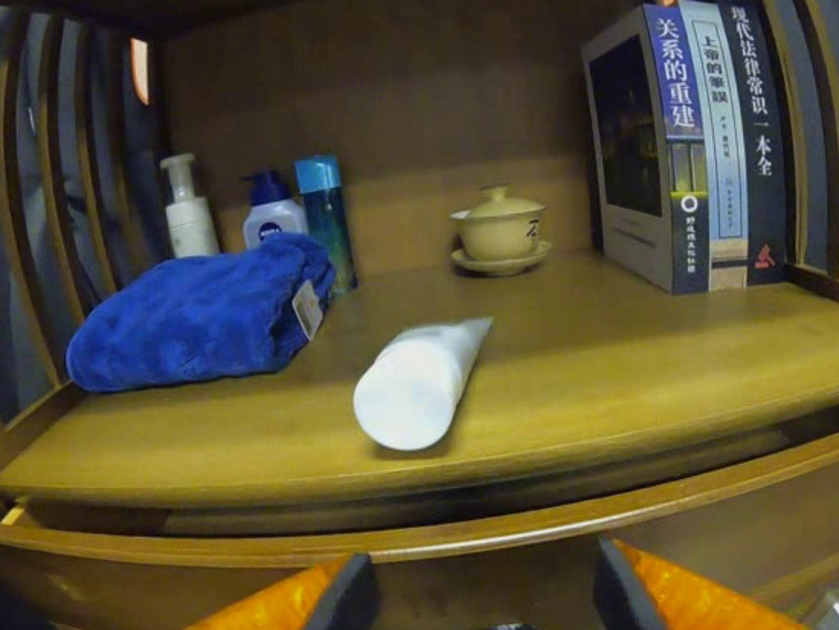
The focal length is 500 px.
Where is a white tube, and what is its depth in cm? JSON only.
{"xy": [409, 386], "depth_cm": 17.8}
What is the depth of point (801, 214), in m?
0.317
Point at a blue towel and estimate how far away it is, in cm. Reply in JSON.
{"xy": [199, 322], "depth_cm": 27.5}
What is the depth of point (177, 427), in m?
0.235
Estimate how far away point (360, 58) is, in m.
0.443
